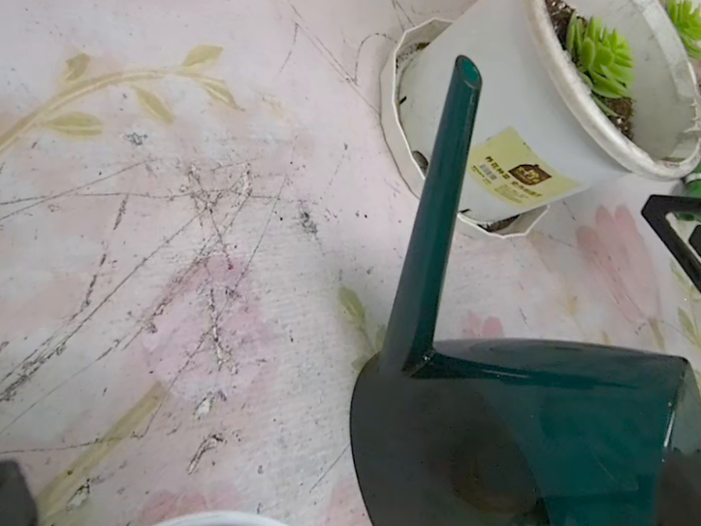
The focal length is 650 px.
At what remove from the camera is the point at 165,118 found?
0.349m

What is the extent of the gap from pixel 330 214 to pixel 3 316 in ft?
0.606

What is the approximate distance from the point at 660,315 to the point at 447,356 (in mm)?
334

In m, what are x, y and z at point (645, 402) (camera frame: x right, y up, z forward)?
(0.116, -0.048, 0.275)

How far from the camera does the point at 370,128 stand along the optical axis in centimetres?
44.2

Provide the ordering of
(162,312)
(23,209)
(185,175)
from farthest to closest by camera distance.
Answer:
(185,175) → (162,312) → (23,209)

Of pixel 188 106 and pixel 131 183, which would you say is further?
pixel 188 106

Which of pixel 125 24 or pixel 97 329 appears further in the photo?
pixel 125 24

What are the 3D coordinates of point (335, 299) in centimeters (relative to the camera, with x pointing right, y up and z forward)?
(-0.9, -1.6, 39.0)

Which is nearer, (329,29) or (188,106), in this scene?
(188,106)

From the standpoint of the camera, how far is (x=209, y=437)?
32.8cm

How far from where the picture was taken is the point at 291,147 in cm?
39.6

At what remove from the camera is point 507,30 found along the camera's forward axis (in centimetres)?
35.4

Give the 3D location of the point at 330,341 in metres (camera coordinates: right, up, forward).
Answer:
(-0.012, -0.037, 0.381)

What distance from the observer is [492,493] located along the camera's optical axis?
0.322 meters

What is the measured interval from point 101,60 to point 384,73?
0.660 feet

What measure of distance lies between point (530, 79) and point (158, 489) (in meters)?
0.265

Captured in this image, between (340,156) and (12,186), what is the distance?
19.5 cm

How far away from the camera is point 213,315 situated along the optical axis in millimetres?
342

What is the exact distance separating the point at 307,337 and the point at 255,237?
5.9cm

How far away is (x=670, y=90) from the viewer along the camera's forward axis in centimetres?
43.6

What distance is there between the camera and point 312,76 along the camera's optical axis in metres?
0.422

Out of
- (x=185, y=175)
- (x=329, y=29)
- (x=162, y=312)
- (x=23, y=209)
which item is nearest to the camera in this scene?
(x=23, y=209)
